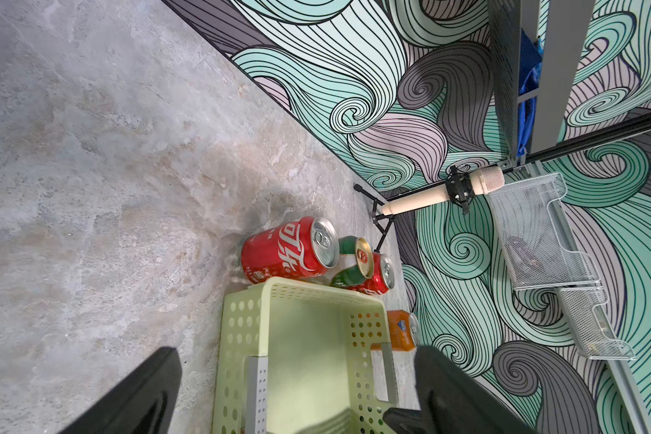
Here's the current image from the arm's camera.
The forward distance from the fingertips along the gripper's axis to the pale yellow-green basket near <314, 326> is 215 millimetres.
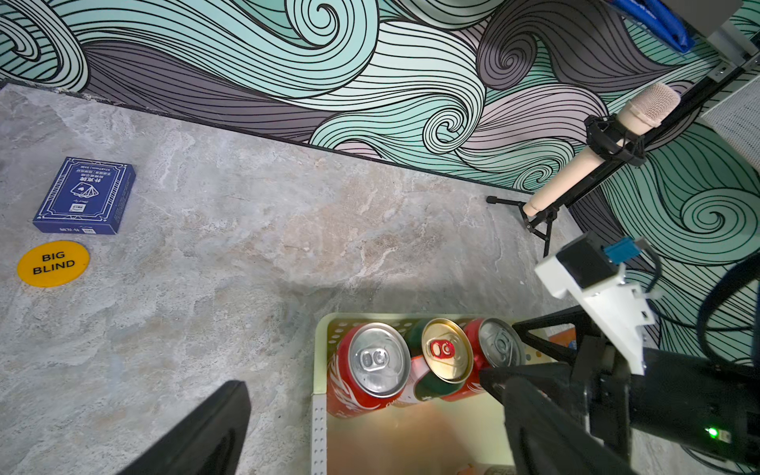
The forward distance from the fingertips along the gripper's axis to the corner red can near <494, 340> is 132 millimetres.
